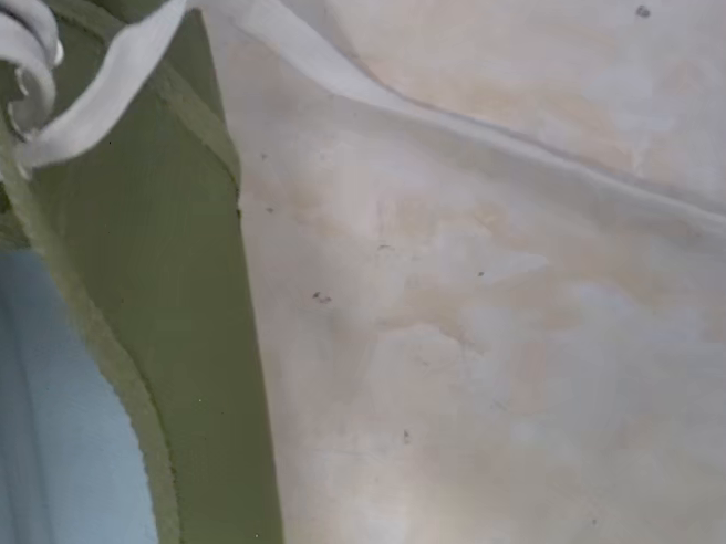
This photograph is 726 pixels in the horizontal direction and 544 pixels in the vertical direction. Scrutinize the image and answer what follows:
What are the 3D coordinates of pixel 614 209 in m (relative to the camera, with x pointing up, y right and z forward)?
(0.013, 0.059, 0.228)

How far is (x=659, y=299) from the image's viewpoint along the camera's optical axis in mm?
227

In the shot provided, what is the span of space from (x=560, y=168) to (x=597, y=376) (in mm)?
51

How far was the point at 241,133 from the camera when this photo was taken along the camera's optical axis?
20.9cm

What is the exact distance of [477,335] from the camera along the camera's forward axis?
0.22m

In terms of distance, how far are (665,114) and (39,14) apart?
16.9 cm

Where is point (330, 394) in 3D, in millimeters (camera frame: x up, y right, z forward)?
(-31, -10, 205)

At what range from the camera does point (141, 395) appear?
134mm

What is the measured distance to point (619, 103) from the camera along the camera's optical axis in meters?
0.23

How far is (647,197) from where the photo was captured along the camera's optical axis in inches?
9.06

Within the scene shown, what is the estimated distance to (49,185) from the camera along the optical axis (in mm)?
127

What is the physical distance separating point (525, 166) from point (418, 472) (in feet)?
0.26

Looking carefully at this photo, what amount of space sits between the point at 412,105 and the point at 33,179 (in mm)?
121

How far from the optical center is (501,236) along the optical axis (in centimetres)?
22.1

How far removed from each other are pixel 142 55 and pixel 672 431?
6.41 inches

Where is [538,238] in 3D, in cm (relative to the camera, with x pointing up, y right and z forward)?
(0.7, 4.1, 22.3)

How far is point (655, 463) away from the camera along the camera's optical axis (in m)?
0.22
